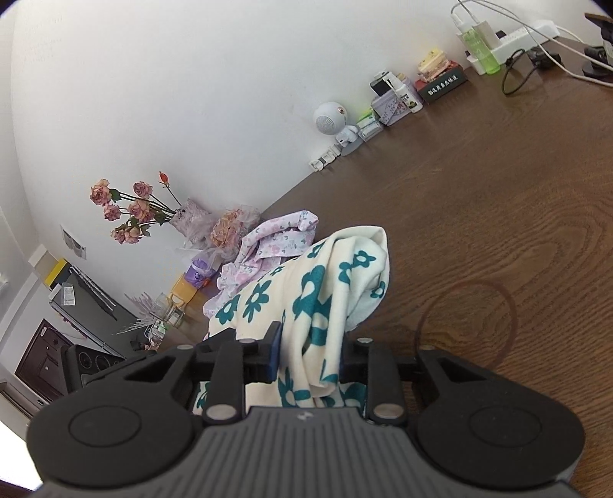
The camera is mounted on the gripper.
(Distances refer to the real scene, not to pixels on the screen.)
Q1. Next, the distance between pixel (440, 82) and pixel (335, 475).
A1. 60.4 cm

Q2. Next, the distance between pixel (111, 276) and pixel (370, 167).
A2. 252.7 cm

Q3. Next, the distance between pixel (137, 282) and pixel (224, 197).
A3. 150.7 cm

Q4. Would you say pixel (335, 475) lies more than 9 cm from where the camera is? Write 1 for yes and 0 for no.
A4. 0

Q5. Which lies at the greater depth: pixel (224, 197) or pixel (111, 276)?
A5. pixel (111, 276)

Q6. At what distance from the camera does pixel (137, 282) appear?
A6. 199.9 cm

